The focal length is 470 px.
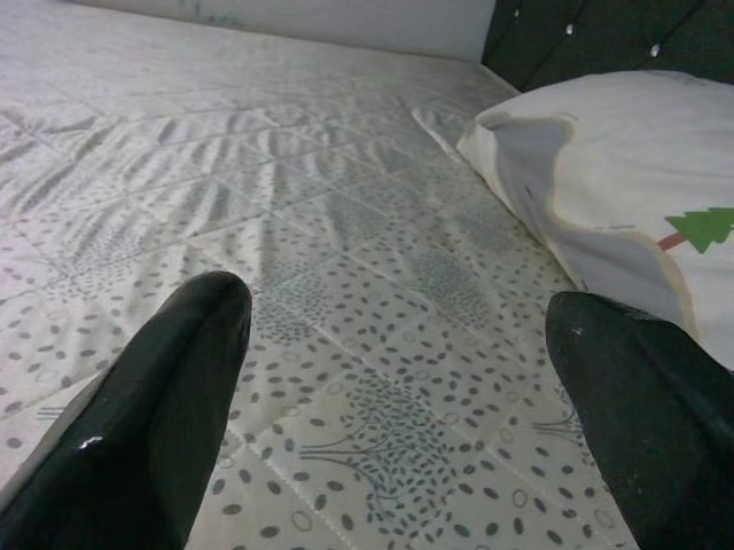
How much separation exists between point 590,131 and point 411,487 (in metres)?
0.392

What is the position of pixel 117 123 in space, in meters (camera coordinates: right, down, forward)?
(-0.326, -0.193, 0.596)

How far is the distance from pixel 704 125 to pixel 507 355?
0.881 feet

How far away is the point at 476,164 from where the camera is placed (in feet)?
2.138

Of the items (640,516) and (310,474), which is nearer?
(640,516)

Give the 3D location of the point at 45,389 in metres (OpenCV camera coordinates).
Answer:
(-0.189, 0.067, 0.268)

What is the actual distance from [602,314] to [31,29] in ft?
3.794

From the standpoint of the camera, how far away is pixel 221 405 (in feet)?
0.281

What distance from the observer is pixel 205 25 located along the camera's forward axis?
1.188 meters

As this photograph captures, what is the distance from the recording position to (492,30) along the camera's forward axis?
1.249m

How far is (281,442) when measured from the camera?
0.265 meters

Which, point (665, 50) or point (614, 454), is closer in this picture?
point (614, 454)

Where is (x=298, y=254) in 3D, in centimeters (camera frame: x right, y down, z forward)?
(-6.6, -1.7, 42.2)

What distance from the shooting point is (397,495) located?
25.1 centimetres

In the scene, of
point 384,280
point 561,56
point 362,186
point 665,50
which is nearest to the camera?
point 384,280

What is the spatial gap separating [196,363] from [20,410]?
0.255 metres

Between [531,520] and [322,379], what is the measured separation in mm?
146

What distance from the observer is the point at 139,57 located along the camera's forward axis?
33.68 inches

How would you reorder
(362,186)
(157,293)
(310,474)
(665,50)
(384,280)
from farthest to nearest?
(665,50), (362,186), (384,280), (157,293), (310,474)

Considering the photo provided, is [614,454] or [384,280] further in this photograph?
[384,280]

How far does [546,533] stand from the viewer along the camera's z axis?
249 mm

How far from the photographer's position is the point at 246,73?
87.8 cm

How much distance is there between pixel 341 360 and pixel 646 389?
266 millimetres
